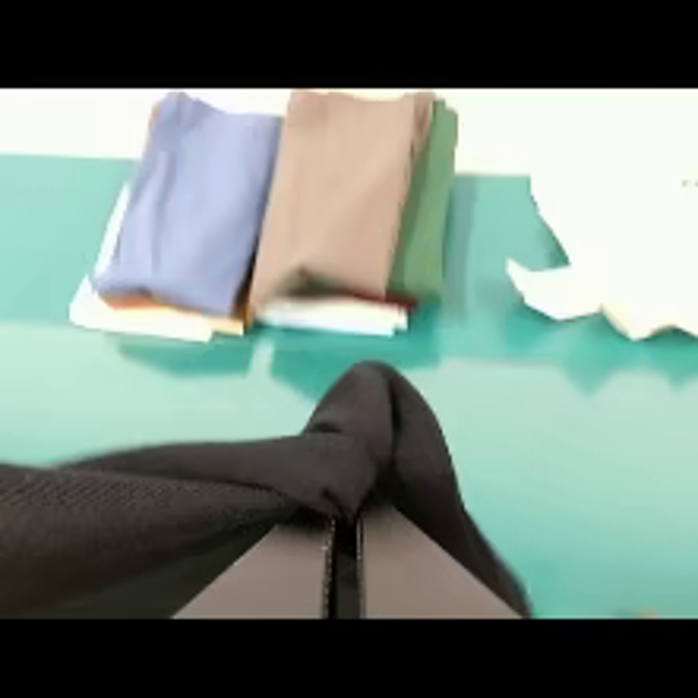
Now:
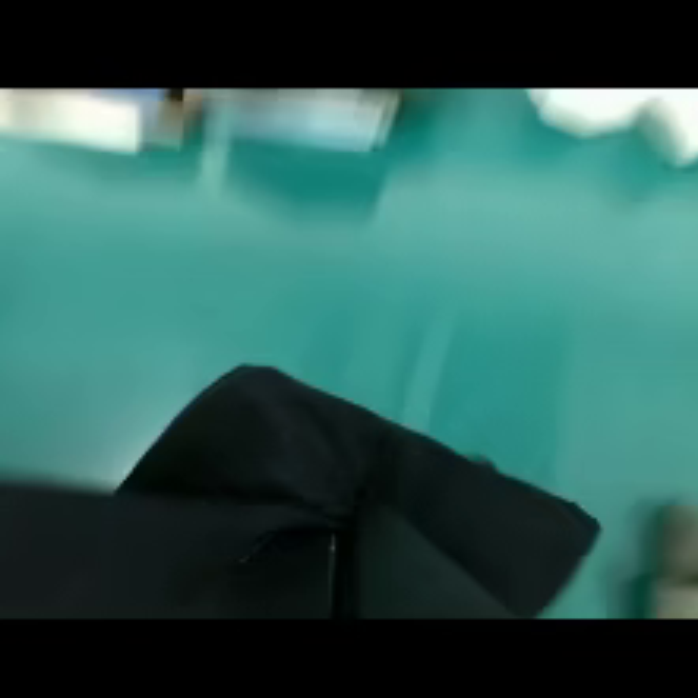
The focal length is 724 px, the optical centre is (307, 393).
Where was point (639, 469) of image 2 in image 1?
[616, 578]
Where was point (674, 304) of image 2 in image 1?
[624, 456]
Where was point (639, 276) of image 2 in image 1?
[594, 437]
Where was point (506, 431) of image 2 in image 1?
[506, 550]
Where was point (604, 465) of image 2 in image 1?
[588, 576]
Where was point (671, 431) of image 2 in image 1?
[636, 548]
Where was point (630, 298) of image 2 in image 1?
[589, 452]
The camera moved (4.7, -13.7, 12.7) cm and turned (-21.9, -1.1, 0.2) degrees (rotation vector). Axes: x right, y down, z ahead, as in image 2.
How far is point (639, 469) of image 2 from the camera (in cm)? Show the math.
Match in image 1: (616, 578)
Lens distortion: small
Without the rotation = (616, 578) rotated by (21.9, 1.1, -0.2) degrees = (626, 296)
Shift in y = 296 - 469 = -173 px
Pixels from centre = 296 - 393 = -97 px
Depth = (focal length * move down - pixels from centre * move ahead) / shift = (724 * (-13.7) - (-97) * 12.7) / (-173) = (-9918.8 - (-1231.9)) / (-173) = -8686.9 / (-173) = 50.2 cm
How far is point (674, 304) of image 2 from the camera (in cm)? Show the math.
Match in image 1: (624, 456)
Lens distortion: small
Without the rotation = (624, 456) rotated by (21.9, 1.1, -0.2) degrees = (654, 171)
Shift in y = 171 - 304 = -133 px
Pixels from centre = 171 - 393 = -222 px
Depth = (focal length * move down - pixels from centre * move ahead) / shift = (724 * (-13.7) - (-222) * 12.7) / (-133) = (-9918.8 - (-2819.4)) / (-133) = -7099.4 / (-133) = 53.4 cm
